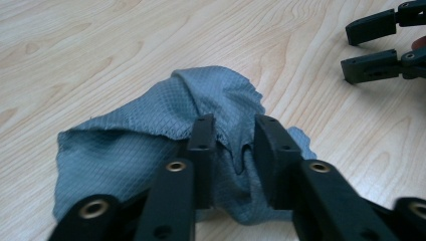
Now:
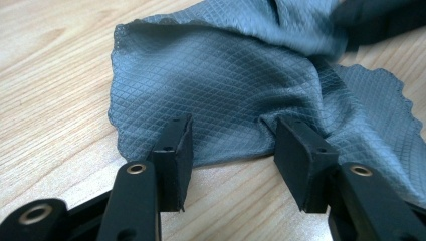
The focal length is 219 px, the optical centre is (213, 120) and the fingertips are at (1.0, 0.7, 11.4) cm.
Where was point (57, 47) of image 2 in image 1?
[10, 129]
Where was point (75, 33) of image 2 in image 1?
[28, 112]
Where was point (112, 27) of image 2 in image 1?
[64, 103]
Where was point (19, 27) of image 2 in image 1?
out of view
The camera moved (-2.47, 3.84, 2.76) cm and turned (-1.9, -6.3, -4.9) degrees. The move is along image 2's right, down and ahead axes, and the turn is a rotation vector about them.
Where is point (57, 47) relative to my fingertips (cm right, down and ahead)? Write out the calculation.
Match in image 1: (10, 129)
Lens distortion: small
Without the rotation = (10, 129) rotated by (1.9, 6.3, 4.9) degrees = (51, 106)
Parallax in y = 106 − 47 = 59 px
Pixels from centre = 106 − 120 = -14 px
Depth = (focal length × move down − pixels from centre × move ahead) / parallax = (219 × 3.84 − (-14) × 2.76) / 59 = (840.96 − (-38.64)) / 59 = 879.6 / 59 = 14.9 cm
Right of the camera = (x − centre x) × depth / focal length = (57 − 213) × 14.9 / 219 = -10.6 cm
Down from the camera = (y − centre y) × depth / focal length = (47 − 120) × 14.9 / 219 = -5.0 cm
Offset = (right, down, depth) − fingertips = (-10.6, -5.0, 14.9) − (1.0, 0.7, 11.4) = (-11.6, -5.7, 3.5) cm
Is that point where the fingertips would close? no
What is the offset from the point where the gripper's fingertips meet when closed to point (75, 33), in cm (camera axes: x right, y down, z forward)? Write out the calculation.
Match in image 1: (28, 112)
Lens distortion: small
Without the rotation = (28, 112) rotated by (1.9, 6.3, 4.9) degrees = (67, 92)
Parallax in y = 92 − 33 = 59 px
Pixels from centre = 92 − 120 = -28 px
Depth = (focal length × move down − pixels from centre × move ahead) / parallax = (219 × 3.84 − (-28) × 2.76) / 59 = (840.96 − (-77.28)) / 59 = 918.24 / 59 = 15.6 cm
Right of the camera = (x − centre x) × depth / focal length = (75 − 213) × 15.6 / 219 = -9.8 cm
Down from the camera = (y − centre y) × depth / focal length = (33 − 120) × 15.6 / 219 = -6.2 cm
Offset = (right, down, depth) − fingertips = (-9.8, -6.2, 15.6) − (1.0, 0.7, 11.4) = (-10.8, -6.9, 4.2) cm
Is that point where the fingertips would close? no
